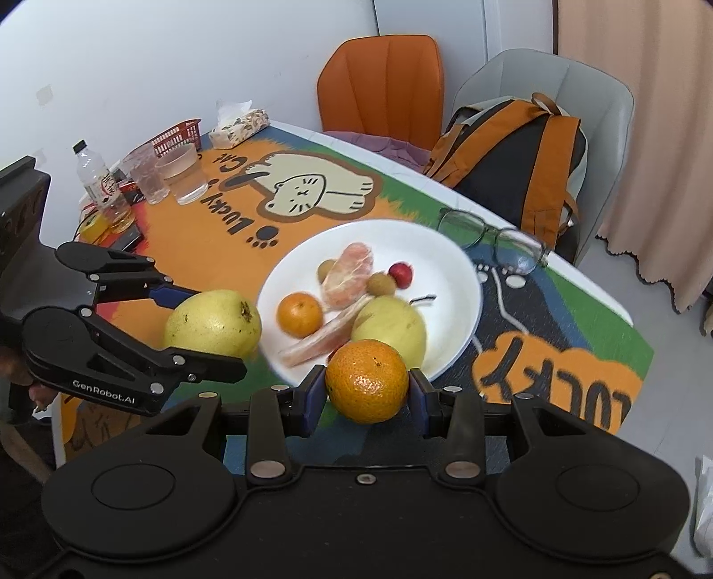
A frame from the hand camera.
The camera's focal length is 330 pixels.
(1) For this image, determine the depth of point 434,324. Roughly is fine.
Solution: 29 centimetres
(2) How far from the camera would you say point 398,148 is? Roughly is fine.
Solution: 111 centimetres
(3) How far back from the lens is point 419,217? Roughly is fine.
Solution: 42 centimetres
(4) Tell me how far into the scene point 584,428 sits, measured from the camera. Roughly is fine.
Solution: 6 centimetres
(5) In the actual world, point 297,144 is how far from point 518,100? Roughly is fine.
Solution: 49 centimetres
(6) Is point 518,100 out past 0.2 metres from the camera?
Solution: Yes
